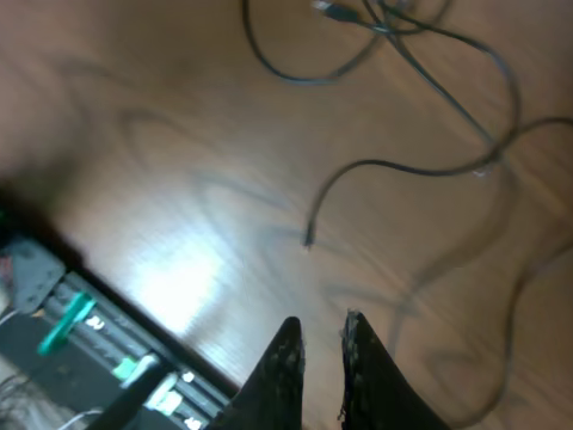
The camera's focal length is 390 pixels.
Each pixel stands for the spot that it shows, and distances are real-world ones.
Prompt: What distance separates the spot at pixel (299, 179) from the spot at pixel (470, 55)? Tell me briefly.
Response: Just about 23.5 centimeters.

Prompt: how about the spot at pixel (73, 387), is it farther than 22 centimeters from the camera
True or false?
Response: true

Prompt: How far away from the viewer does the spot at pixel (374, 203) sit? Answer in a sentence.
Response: The camera is 43.0 centimeters from the spot at pixel (374, 203).

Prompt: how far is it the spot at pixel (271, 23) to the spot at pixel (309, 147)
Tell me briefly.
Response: Just about 14.6 centimeters.

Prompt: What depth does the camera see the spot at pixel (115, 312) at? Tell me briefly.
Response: 44.9 centimeters, roughly.

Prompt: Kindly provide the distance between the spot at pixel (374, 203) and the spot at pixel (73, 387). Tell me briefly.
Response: Somewhere around 40.0 centimeters.

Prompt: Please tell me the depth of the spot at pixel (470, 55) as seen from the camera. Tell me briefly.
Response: About 41.2 centimeters from the camera.

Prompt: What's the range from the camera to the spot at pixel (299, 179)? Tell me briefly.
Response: Roughly 43.8 centimeters from the viewpoint.

